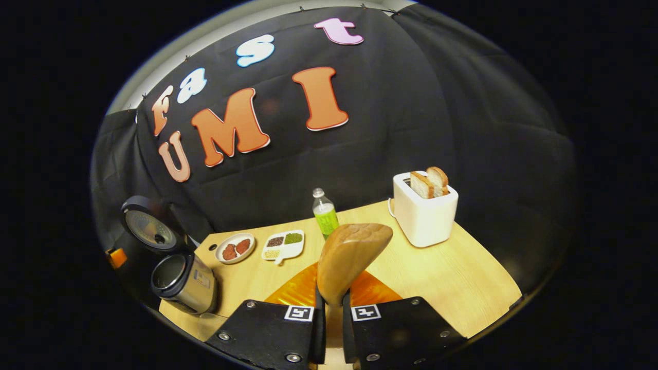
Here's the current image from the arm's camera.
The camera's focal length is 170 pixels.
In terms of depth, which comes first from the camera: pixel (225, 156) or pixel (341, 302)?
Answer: pixel (341, 302)
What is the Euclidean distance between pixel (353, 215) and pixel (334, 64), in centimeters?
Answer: 69.5
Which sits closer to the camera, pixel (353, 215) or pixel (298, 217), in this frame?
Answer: pixel (353, 215)
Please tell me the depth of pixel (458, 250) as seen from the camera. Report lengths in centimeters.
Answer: 30.2
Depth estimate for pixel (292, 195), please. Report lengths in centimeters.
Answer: 69.3
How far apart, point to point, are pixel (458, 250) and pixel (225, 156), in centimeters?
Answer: 91.4
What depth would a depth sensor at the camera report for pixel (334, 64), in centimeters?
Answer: 47.2
